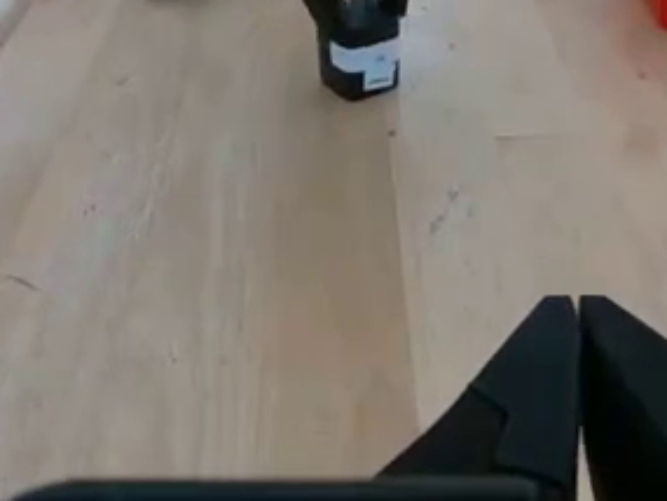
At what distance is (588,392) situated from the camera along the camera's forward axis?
8.4cm

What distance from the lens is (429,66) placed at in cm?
38.6

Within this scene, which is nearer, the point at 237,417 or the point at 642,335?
the point at 642,335

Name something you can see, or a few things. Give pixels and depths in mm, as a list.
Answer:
- plug block [361, 62]: 356 mm

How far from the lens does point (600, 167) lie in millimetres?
318

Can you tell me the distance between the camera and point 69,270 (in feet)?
0.98

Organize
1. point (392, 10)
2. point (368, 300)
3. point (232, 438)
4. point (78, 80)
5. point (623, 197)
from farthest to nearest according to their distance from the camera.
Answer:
point (78, 80) → point (392, 10) → point (623, 197) → point (368, 300) → point (232, 438)

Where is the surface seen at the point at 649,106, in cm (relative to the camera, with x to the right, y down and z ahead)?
(15.4, -7.1, 35.0)

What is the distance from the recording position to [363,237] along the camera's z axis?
0.30 m

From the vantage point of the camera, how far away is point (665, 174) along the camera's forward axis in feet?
1.02

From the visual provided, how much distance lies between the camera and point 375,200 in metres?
0.31

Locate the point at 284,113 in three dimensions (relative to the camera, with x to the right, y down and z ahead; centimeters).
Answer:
(-2.1, -6.4, 36.3)

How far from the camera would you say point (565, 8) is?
1.406ft

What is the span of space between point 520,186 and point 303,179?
0.299 feet

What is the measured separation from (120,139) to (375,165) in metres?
0.11

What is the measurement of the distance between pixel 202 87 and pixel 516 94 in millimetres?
152

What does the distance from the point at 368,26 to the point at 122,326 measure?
0.556 feet

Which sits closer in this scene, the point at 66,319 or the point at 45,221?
the point at 66,319
